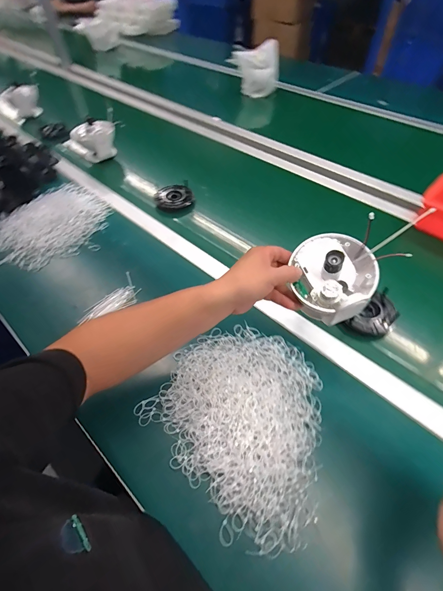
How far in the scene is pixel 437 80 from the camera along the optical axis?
1952mm

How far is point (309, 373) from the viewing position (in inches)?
19.52

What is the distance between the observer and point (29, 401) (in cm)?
31.6

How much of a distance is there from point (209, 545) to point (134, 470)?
5.15 inches

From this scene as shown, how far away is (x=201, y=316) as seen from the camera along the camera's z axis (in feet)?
1.335

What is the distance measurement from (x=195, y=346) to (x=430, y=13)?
2.363 meters

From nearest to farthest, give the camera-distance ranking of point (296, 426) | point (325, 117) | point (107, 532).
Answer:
point (107, 532) < point (296, 426) < point (325, 117)

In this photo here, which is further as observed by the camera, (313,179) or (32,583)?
(313,179)

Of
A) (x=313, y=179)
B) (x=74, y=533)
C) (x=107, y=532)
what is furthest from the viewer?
(x=313, y=179)

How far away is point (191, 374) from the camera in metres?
0.487

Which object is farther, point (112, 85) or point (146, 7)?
point (146, 7)

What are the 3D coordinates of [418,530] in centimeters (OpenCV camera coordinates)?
(25.3, 30.2, 39.8)

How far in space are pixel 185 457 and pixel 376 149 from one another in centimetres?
131.9

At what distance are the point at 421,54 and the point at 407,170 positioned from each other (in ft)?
4.214

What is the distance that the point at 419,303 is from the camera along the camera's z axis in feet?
2.984

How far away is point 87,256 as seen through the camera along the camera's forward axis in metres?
0.675

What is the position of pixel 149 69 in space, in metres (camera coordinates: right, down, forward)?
(-0.445, -1.396, 1.892)

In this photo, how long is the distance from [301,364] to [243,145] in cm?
86.7

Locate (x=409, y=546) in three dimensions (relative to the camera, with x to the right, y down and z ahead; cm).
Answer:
(24.1, 32.0, 39.6)

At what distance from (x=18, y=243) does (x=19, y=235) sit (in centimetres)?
2.3

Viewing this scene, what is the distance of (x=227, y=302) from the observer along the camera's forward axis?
1.331 feet

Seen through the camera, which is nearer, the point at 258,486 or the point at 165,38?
the point at 258,486

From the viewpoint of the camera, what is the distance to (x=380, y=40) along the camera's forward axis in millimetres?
1792
